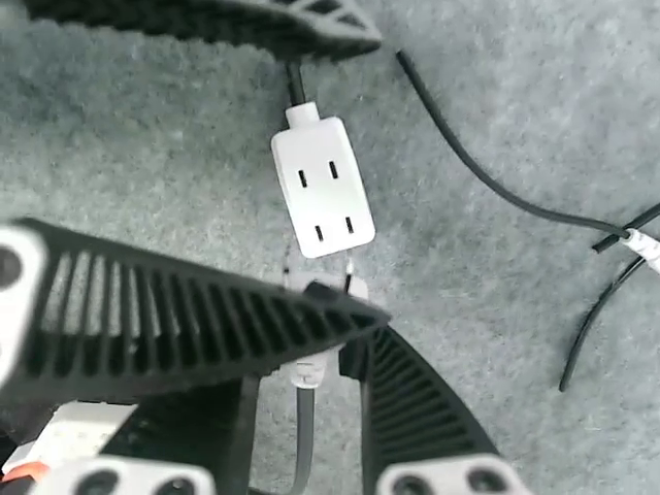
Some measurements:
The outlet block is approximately 3 cm in width.
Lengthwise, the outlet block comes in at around 6 cm.
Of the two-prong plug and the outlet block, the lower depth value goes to the two-prong plug.
